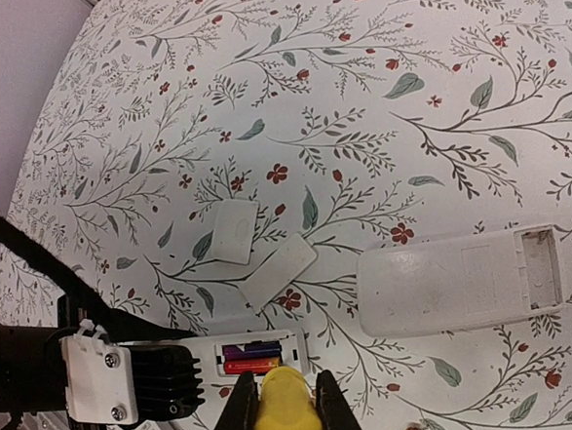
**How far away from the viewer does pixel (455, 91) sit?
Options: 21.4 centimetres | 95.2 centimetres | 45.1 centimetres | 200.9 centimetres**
21.4 centimetres

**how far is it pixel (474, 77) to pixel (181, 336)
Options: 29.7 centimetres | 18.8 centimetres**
29.7 centimetres

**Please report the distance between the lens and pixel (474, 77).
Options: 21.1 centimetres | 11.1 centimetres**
21.1 centimetres

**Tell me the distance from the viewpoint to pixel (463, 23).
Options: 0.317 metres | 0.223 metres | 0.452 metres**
0.223 metres

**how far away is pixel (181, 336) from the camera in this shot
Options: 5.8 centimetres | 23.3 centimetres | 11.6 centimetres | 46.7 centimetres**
23.3 centimetres

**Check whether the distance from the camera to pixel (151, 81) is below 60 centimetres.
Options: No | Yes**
Yes

